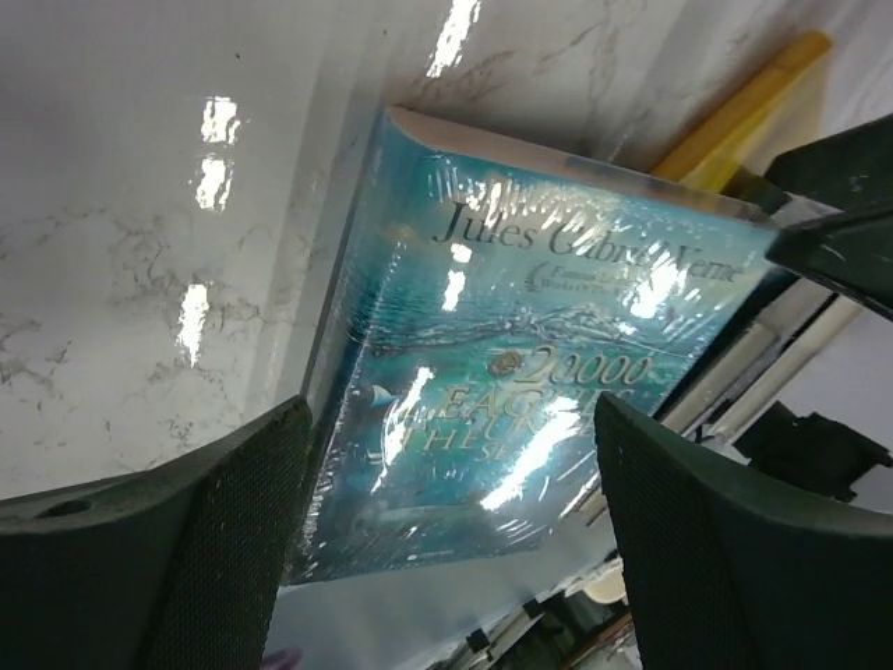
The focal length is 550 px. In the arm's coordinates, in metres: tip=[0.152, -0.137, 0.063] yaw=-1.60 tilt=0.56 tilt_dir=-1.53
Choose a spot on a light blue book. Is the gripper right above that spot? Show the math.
Light blue book: pixel (519, 279)
Where the gripper would land: (396, 335)
Gap right in the picture ≈ 0.039 m
Gap up in the picture ≈ 0.010 m
Picture right, in the arm's axes = (cos(yaw), sin(yaw)) = (cos(-1.60), sin(-1.60)) = (-0.029, -1.000)
Picture up, in the arm's axes = (-sin(yaw), cos(yaw)) = (1.000, -0.029)
Move = gap right × picture right + gap up × picture up = 0.039 × (-0.029, -1.000) + 0.010 × (1.000, -0.029) = (0.009, -0.039) m
New position = tip + move = (0.152, -0.137) + (0.009, -0.039) = (0.161, -0.176) m
Length of the move = √(0.009² + (-0.039)²) = 0.040 m
Lined up (within 0.02 m)? 0.040 ≥ 0.02, so no
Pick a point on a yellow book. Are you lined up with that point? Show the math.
Yellow book: pixel (770, 117)
Where the gripper would land: (396, 335)
Gap right in the picture ≈ 0.182 m
Gap up in the picture ≈ 0.017 m
Picture right, in the arm's axes = (cos(yaw), sin(yaw)) = (cos(-1.60), sin(-1.60)) = (-0.029, -1.000)
Picture up, in the arm's axes = (-sin(yaw), cos(yaw)) = (1.000, -0.029)
Move = gap right × picture right + gap up × picture up = 0.182 × (-0.029, -1.000) + 0.017 × (1.000, -0.029) = (0.012, -0.182) m
New position = tip + move = (0.152, -0.137) + (0.012, -0.182) = (0.164, -0.319) m
Length of the move = √(0.012² + (-0.182)²) = 0.182 m
Lined up (within 0.02 m)? 0.182 ≥ 0.02, so no
